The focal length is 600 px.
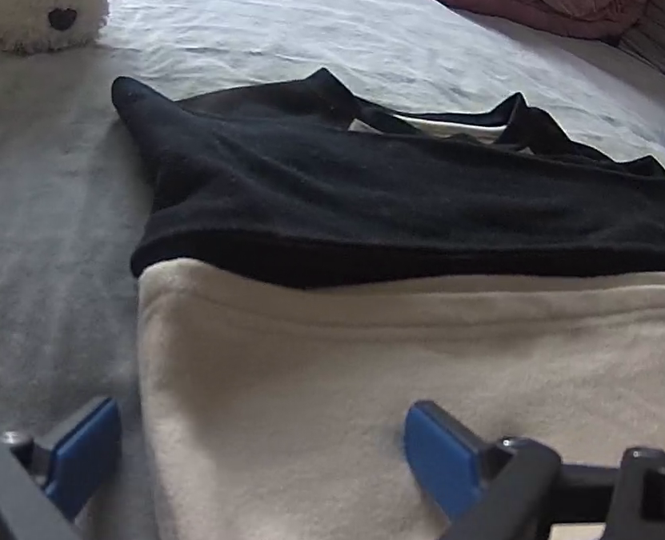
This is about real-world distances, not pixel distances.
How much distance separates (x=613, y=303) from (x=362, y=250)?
0.12 m

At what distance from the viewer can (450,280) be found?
0.704 feet

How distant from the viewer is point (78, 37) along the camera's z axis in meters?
0.36

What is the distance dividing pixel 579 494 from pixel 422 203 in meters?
0.19

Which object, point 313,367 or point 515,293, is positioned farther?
point 515,293

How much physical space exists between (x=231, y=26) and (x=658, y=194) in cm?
36.0

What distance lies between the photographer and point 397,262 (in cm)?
21.2

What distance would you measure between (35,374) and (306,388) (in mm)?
77

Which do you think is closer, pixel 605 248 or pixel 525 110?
pixel 605 248

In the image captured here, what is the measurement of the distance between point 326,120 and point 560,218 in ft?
0.46

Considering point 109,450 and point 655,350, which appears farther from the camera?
point 655,350

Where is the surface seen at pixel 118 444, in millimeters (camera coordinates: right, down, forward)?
(-52, 43, 135)

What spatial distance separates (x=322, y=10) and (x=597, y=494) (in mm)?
593

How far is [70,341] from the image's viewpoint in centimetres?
16.2

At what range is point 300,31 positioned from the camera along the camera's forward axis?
50.9 centimetres

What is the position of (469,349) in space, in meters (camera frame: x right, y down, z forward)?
(0.047, 0.027, 0.199)

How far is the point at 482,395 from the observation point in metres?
0.19

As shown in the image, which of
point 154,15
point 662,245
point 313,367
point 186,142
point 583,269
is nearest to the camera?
point 313,367

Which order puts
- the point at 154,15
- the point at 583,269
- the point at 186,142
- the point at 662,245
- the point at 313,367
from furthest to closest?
the point at 154,15 > the point at 662,245 > the point at 583,269 > the point at 186,142 > the point at 313,367

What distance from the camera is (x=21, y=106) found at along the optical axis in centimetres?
27.2

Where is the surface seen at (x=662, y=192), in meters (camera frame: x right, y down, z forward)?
(0.238, -0.054, 0.380)

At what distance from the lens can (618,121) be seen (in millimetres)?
549

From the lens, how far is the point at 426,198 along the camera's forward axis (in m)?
0.27
